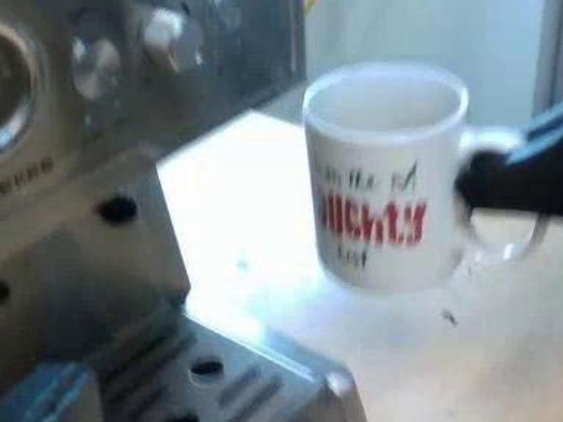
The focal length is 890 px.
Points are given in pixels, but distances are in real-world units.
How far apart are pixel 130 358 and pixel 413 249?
169 millimetres

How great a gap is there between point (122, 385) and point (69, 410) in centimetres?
37.4

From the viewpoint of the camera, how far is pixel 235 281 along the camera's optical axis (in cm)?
63.2

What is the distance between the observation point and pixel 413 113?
1.510ft

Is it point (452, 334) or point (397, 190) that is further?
point (452, 334)

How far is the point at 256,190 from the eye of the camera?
28.92 inches

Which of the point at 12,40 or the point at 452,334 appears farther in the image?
the point at 452,334

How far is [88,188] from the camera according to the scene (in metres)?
0.301

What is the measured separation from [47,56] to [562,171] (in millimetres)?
220

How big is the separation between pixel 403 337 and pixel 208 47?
11.96 inches

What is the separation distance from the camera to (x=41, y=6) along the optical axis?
0.869 ft

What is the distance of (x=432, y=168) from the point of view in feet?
1.321

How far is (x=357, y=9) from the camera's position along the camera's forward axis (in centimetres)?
150.0

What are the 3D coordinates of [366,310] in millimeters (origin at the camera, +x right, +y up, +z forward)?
(57, -67, 598)

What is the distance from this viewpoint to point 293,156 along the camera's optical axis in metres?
0.779

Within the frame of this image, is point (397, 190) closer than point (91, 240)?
Yes

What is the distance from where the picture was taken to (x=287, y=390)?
45.8cm

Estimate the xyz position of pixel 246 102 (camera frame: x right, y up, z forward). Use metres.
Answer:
(-0.014, 0.043, 0.351)

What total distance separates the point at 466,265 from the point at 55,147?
409 millimetres

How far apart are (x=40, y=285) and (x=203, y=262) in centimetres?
22.0

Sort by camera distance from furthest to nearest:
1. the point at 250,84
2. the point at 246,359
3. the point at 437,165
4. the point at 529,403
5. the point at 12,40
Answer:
the point at 529,403, the point at 246,359, the point at 437,165, the point at 250,84, the point at 12,40

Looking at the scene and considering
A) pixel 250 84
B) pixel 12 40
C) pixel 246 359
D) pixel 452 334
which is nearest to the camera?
pixel 12 40

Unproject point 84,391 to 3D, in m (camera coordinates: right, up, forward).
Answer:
(-0.024, -0.023, 0.112)
